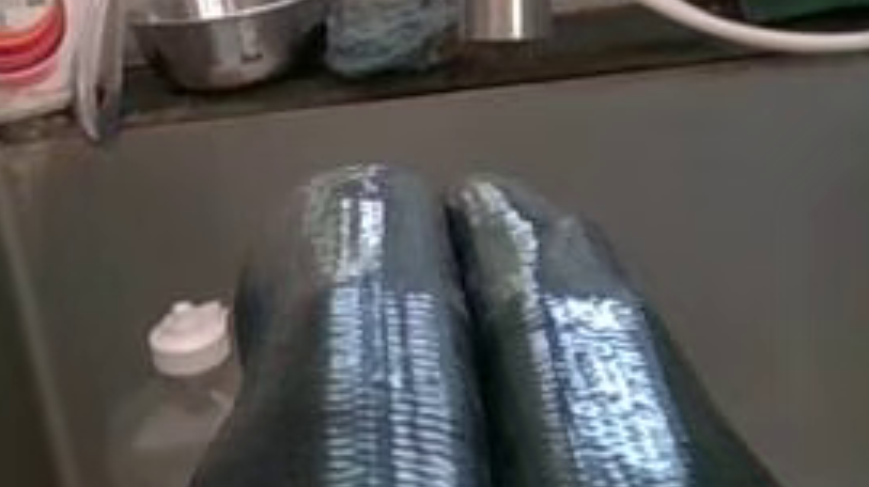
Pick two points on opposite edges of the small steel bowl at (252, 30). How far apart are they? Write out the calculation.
Real size ≈ 7.4 cm
Endpoints: (142, 47), (326, 19)
Size in pixels = √((326 - 142)² + (47 - 19)²) = 186 px
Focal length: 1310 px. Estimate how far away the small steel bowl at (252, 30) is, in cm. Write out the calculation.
Distance = focal length × real size / size in pixels = 1310 × 7.4 / 186 = 52.1 cm
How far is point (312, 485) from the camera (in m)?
0.062
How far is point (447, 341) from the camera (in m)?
0.073
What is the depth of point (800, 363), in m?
0.522
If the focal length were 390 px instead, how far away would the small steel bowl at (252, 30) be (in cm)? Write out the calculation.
Distance = focal length × real size / size in pixels = 390 × 7.4 / 186 = 15.5 cm
